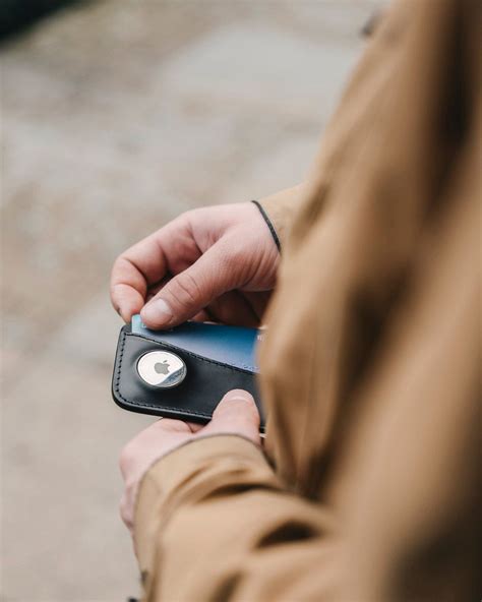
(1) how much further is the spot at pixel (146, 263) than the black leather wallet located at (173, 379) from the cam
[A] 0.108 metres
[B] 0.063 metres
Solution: [A] 0.108 metres
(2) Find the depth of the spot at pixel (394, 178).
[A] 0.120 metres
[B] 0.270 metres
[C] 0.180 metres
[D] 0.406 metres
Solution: [D] 0.406 metres
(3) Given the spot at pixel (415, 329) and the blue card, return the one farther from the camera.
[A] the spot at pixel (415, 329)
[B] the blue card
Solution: [B] the blue card
